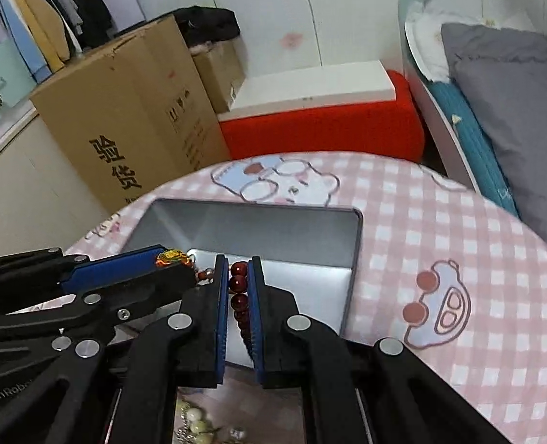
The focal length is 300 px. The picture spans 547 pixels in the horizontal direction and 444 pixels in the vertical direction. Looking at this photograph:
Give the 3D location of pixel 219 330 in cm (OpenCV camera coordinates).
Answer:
(-1.5, 3.1, 8.1)

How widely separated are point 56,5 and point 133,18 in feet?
1.23

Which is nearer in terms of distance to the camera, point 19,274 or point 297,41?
point 19,274

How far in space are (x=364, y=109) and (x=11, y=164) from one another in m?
1.17

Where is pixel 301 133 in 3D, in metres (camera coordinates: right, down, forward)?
(0.106, -0.320, 1.054)

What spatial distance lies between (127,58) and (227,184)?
1.717ft

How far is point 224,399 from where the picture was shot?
0.16 meters

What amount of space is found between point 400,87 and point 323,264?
108.3 centimetres

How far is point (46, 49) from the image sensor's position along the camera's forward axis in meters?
0.68

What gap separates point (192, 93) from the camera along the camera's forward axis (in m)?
0.85

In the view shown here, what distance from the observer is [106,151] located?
2.566ft

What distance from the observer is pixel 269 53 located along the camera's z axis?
45.70 inches

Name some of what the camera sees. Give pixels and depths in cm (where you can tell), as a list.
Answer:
- dark red bead bracelet (239, 301)
- box (261, 224): 18.9 cm

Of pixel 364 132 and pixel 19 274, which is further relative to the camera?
pixel 364 132

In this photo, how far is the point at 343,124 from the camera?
1.00 metres

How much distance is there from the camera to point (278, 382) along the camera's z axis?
0.238 ft

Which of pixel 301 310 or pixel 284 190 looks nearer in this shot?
pixel 301 310

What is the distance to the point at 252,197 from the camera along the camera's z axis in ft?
0.89
